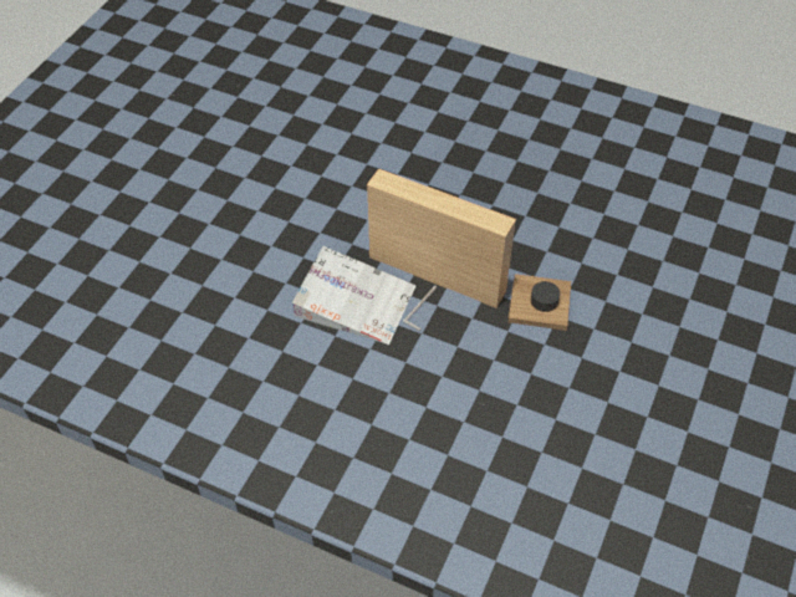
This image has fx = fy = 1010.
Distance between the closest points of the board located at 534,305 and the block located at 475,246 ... 7 millimetres
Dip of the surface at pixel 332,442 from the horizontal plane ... 0 degrees
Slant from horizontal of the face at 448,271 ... 90 degrees
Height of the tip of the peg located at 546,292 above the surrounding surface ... 16 millimetres
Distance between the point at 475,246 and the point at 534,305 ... 107 millimetres
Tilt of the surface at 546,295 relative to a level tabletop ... 0 degrees
